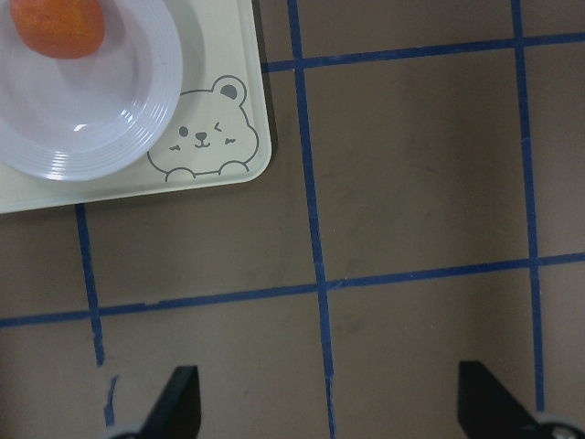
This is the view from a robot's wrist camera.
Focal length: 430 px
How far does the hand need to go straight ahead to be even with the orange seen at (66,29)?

~22.8 cm.

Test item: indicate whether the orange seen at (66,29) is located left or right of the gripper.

Left.

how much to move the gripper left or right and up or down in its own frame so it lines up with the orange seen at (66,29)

Left: 21.0 cm, then up: 19.8 cm.

